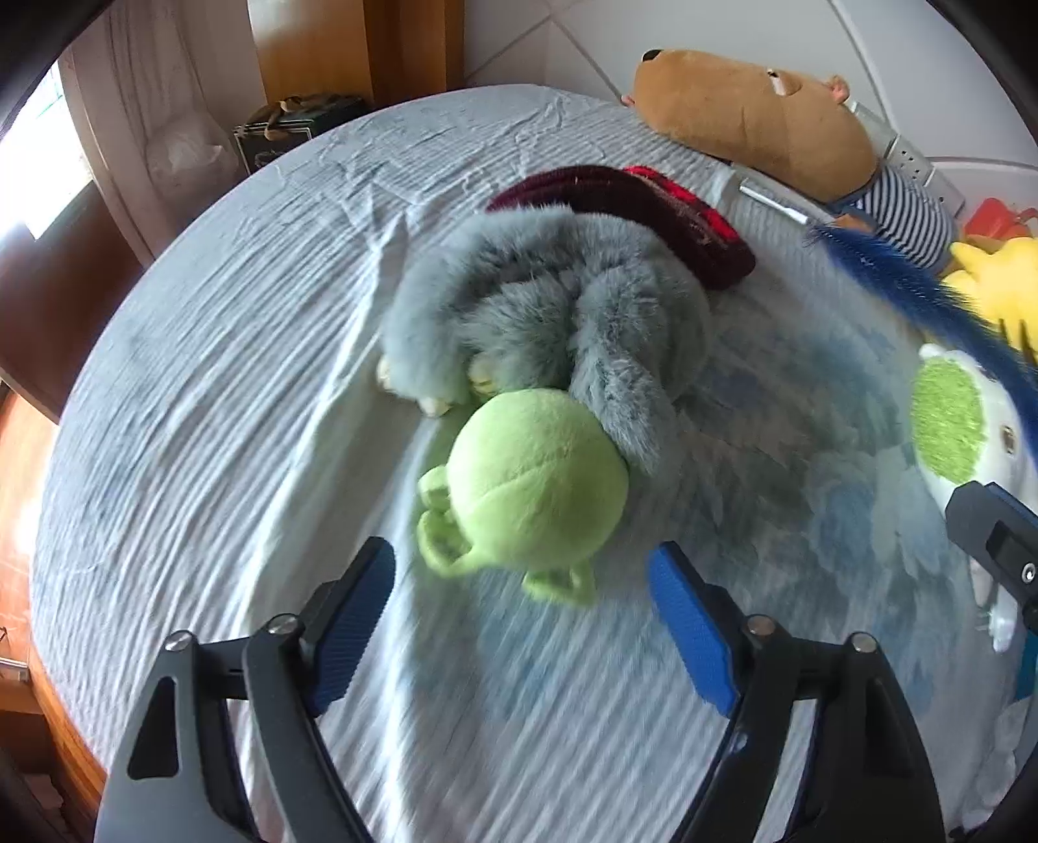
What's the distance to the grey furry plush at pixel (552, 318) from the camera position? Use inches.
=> 5.6 in
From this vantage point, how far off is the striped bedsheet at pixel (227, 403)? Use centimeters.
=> 18.2 cm
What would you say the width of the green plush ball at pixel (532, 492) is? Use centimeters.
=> 7.5 cm
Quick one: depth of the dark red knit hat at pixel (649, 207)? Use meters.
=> 0.180 m
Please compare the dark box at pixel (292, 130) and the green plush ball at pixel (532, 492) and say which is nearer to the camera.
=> the green plush ball
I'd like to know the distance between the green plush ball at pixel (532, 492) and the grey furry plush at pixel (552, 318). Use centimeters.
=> 6.4 cm
